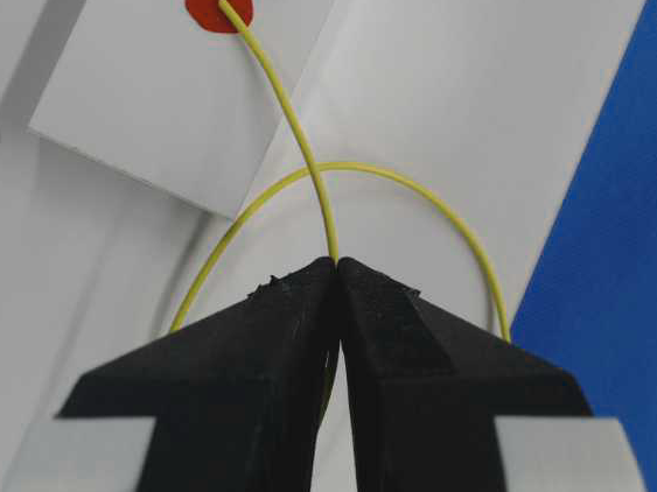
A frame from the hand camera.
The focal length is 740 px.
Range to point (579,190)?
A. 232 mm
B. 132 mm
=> A
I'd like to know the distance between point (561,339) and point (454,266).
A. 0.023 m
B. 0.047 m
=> B
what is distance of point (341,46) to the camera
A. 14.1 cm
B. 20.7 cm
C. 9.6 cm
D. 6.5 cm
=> B
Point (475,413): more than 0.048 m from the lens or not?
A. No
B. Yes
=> B
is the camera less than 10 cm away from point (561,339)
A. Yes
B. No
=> B
